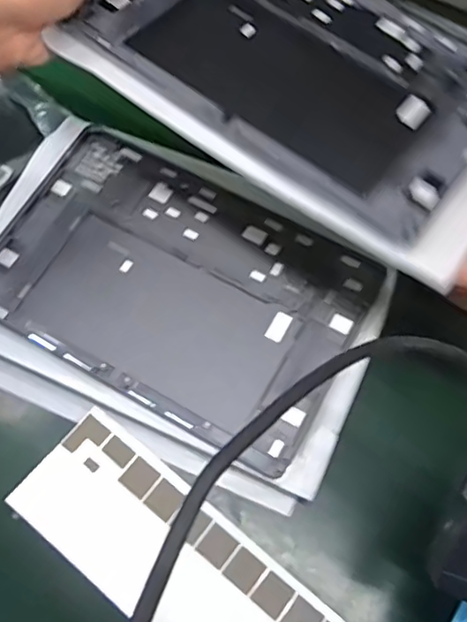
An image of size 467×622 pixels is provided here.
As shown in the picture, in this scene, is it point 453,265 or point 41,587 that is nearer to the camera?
point 453,265

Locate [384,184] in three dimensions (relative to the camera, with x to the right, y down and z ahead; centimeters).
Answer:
(8.4, -7.1, 33.4)

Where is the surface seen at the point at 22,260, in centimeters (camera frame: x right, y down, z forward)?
(-15.2, -3.7, 42.6)

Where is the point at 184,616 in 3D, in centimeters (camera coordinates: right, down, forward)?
(-3.0, 18.5, 35.8)

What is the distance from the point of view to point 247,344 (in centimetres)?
40.6

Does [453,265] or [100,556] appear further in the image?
[100,556]

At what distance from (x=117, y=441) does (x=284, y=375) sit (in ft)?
0.39

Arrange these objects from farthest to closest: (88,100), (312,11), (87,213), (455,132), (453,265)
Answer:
(88,100), (87,213), (312,11), (455,132), (453,265)

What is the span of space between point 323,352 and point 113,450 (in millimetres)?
154

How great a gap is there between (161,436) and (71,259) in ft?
0.47

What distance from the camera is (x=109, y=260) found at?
0.43 m

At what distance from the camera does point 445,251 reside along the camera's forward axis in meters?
0.32

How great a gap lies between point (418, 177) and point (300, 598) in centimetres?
26.0

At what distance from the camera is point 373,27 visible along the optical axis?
0.40 metres

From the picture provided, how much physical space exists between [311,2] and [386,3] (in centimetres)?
5.2

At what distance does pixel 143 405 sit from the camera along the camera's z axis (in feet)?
1.27

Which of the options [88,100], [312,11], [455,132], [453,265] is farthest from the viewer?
[88,100]

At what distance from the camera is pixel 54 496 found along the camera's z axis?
380 mm

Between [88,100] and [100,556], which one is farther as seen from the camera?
[88,100]

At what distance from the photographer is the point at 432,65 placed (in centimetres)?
38.2

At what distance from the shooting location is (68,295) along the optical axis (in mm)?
418

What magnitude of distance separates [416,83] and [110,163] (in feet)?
0.74

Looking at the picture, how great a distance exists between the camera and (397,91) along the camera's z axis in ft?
1.21
